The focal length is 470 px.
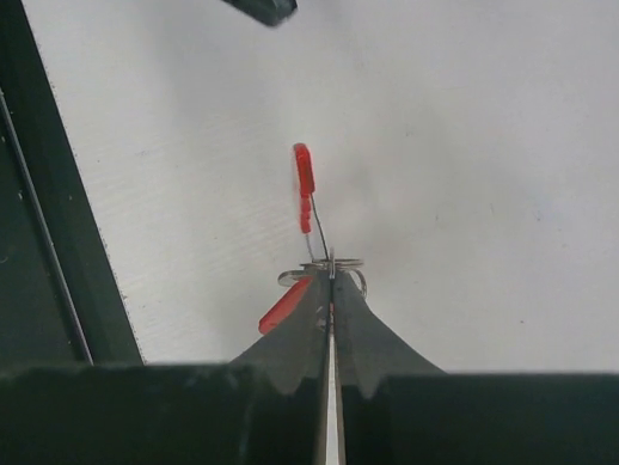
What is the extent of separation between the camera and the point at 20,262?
31.5 centimetres

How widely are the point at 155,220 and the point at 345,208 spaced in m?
0.13

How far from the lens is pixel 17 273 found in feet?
1.03

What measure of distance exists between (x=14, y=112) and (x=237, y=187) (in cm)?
15.8

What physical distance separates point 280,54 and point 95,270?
19.8 centimetres

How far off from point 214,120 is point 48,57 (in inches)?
4.74

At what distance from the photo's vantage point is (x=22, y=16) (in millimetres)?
330

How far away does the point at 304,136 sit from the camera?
0.33 meters

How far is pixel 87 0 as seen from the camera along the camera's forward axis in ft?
1.09

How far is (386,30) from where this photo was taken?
343mm

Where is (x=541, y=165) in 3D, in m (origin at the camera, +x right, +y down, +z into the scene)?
(0.177, -0.051, 0.343)

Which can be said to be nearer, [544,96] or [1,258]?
[1,258]

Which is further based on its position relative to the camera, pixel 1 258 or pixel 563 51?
pixel 563 51

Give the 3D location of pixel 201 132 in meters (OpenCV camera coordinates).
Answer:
(-0.075, -0.070, 0.330)

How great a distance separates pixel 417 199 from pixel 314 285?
22.4 cm

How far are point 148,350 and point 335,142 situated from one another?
0.19 metres

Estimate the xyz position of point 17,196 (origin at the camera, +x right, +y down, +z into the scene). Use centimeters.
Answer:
(-19.4, -2.4, 31.9)

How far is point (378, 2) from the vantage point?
1.129ft

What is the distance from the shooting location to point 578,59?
1.152ft

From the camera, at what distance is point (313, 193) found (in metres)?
0.33
